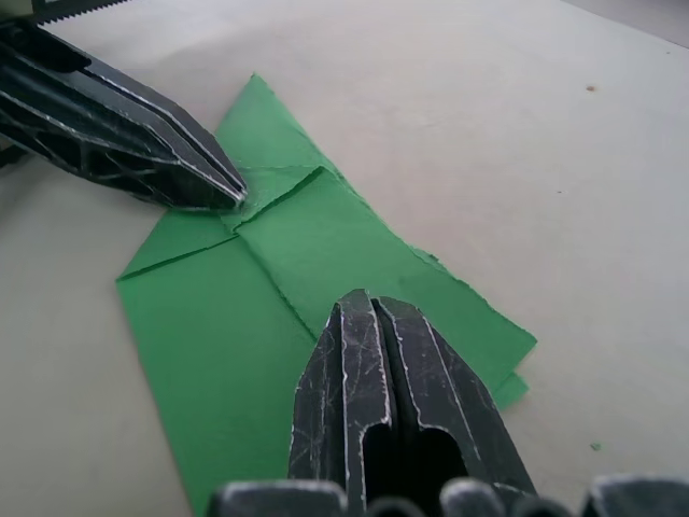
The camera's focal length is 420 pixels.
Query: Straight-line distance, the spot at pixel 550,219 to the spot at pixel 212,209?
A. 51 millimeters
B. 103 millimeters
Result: B.
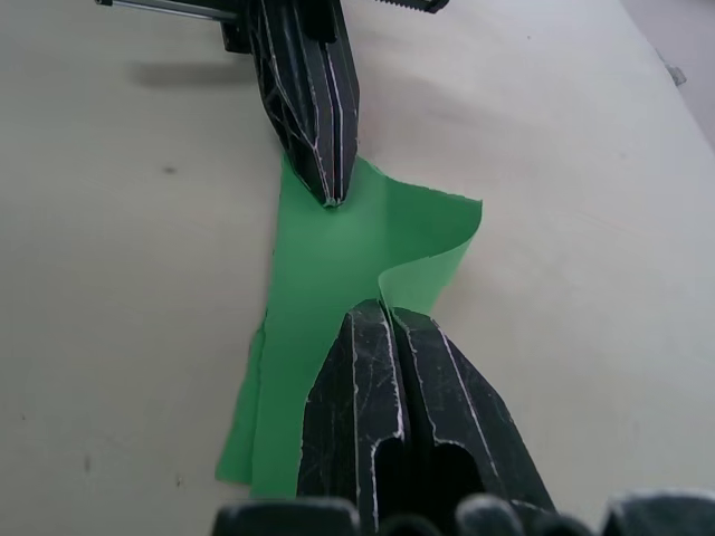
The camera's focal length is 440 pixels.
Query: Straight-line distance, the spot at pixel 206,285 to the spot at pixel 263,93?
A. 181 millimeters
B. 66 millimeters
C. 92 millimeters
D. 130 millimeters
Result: B.
